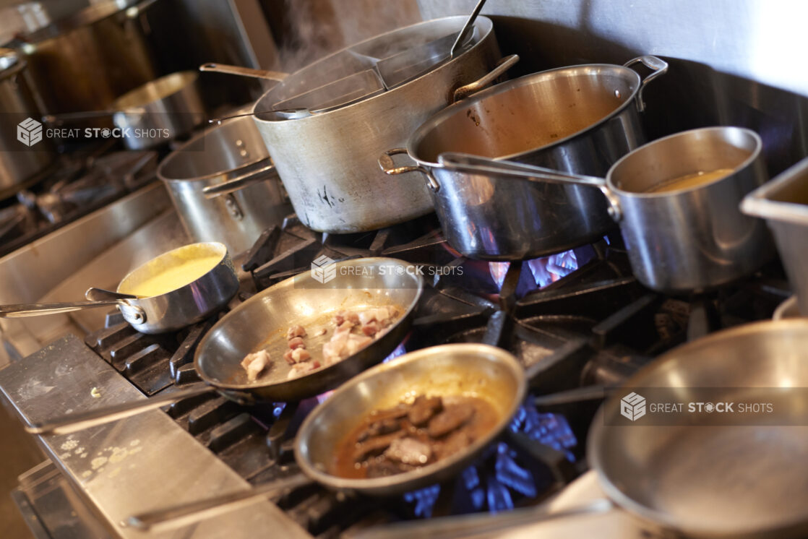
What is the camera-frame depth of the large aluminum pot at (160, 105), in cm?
250.2
